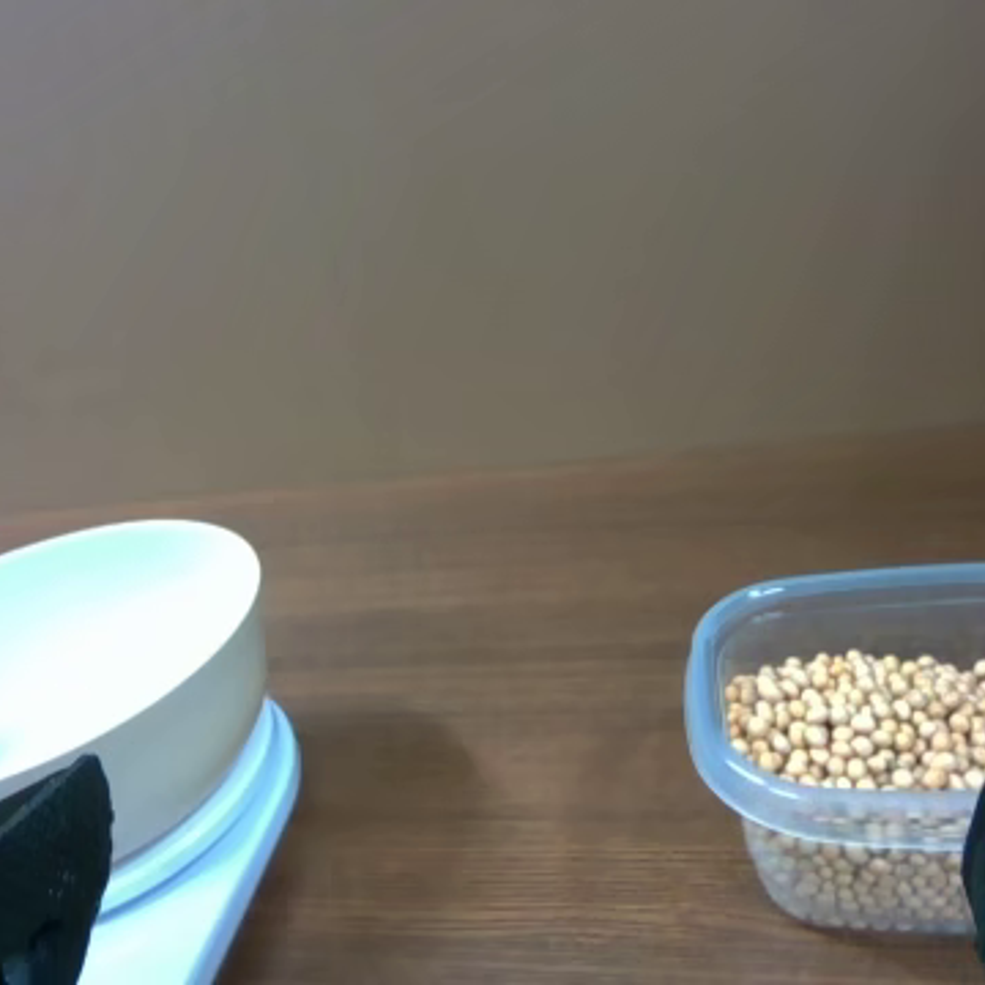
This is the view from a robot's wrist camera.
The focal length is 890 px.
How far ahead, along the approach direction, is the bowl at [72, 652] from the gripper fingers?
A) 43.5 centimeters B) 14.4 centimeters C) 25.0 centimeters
C
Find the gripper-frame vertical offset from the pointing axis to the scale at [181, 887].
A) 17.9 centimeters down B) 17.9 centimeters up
A
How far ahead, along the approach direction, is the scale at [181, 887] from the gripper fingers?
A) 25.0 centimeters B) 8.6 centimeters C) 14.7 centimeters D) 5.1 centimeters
C
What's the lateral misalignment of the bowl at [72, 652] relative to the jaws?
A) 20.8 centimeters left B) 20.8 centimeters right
A
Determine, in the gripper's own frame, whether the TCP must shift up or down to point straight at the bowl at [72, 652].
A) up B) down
B
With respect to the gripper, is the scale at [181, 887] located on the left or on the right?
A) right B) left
B
